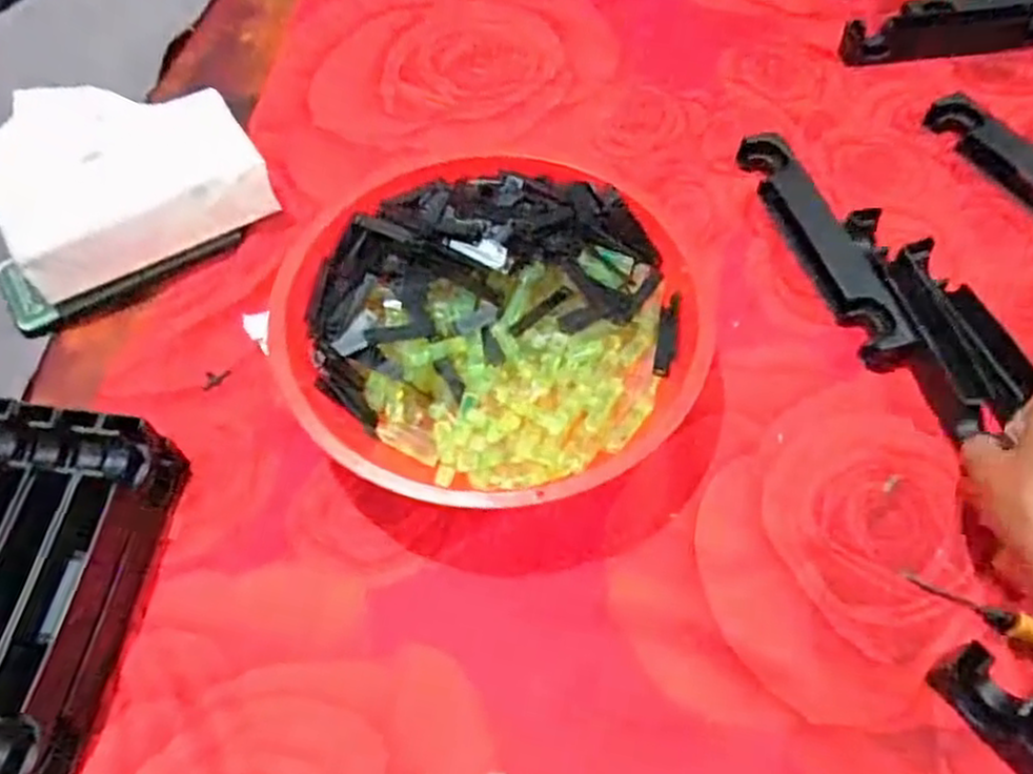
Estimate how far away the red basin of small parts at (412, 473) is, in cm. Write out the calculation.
Edge pixels: (267, 332), (717, 332)
Actual size ≈ 27.6 cm
Apparent size = 717 - 267 = 450 px
Focal length ≈ 790 px
Depth = focal length · actual size / apparent size = 790 · 27.6 / 450 = 48.5 cm
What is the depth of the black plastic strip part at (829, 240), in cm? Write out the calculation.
Edge pixels: (757, 133), (903, 361)
Actual size ≈ 18.9 cm
Apparent size = √((903 - 757)² + (361 - 133)²) = 271 px
Depth = focal length · actual size / apparent size = 790 · 18.9 / 271 = 55.1 cm
